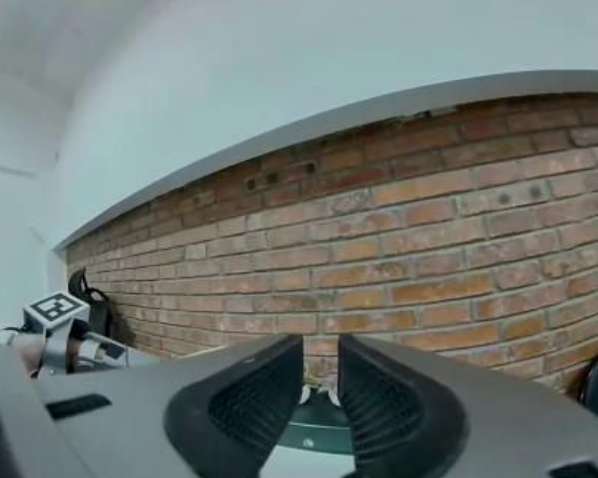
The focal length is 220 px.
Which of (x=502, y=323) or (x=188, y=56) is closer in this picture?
(x=502, y=323)

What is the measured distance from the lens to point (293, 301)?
0.606 m

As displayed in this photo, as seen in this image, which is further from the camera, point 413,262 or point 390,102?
point 413,262

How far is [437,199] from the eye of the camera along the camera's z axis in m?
0.459

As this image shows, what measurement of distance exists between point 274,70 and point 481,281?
70.5cm

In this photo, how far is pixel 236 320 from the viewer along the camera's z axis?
0.691 meters

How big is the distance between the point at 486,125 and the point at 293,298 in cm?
68.3

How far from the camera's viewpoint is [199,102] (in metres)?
0.577

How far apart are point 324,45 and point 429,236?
1.678 feet

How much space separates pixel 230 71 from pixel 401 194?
22.61 inches

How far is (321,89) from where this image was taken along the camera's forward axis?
0.425 m

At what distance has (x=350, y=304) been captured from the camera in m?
0.539

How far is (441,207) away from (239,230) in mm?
578

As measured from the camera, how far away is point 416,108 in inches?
16.63

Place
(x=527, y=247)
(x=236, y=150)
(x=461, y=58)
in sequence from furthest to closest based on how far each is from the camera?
1. (x=236, y=150)
2. (x=527, y=247)
3. (x=461, y=58)

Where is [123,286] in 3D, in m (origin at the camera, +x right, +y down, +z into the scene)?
(-0.941, 0.259, 1.049)

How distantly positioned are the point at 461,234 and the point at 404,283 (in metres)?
0.175

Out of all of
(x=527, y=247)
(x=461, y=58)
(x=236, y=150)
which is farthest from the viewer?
(x=236, y=150)

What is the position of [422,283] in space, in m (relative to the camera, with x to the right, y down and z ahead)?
(0.284, 0.106, 0.466)

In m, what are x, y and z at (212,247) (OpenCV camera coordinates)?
(-0.296, 0.032, 0.749)

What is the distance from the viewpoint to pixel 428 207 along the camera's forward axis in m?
0.467

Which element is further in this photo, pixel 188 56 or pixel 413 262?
pixel 188 56

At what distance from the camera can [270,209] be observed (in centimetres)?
65.3
